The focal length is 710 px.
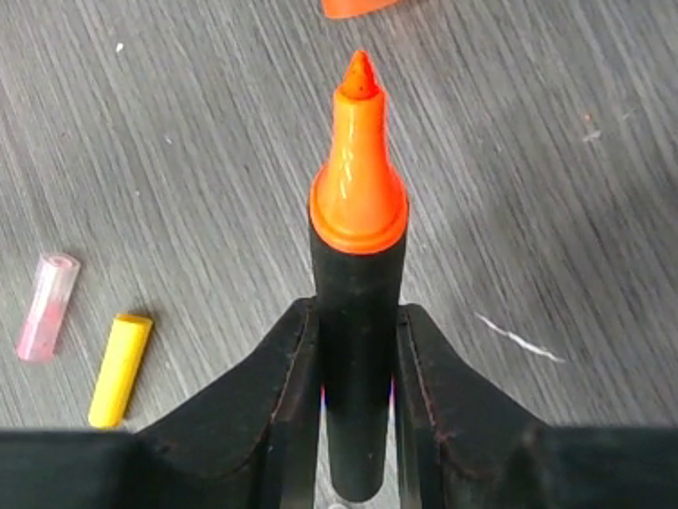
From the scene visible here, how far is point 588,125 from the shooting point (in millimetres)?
174

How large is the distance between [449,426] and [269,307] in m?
0.144

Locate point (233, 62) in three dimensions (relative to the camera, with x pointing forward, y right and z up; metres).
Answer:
(0.218, -0.032, 0.059)

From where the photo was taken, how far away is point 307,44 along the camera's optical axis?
20.6 cm

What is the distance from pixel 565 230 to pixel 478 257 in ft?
0.079

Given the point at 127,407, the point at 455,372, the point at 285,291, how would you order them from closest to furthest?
the point at 455,372
the point at 285,291
the point at 127,407

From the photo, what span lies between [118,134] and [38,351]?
3.27 inches

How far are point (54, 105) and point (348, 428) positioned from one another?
17.3 centimetres

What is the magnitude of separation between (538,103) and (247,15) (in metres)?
0.093

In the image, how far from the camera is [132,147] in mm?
238

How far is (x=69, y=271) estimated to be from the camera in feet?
0.818

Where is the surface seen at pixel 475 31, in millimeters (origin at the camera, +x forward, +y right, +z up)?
(184, 36, 59)

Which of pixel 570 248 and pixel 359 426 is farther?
pixel 570 248

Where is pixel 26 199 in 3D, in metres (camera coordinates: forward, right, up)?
(0.263, -0.114, 0.020)

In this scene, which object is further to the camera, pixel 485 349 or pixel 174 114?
pixel 174 114

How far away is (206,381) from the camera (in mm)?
235

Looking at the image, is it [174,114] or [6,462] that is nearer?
[6,462]

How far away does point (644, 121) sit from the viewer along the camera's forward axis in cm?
16.8

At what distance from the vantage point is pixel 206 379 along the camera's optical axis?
0.770ft

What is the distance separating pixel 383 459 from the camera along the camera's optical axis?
15.5 centimetres

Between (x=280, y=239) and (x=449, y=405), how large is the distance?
134 mm

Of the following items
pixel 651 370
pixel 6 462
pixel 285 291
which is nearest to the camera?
pixel 6 462

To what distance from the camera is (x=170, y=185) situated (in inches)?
9.18
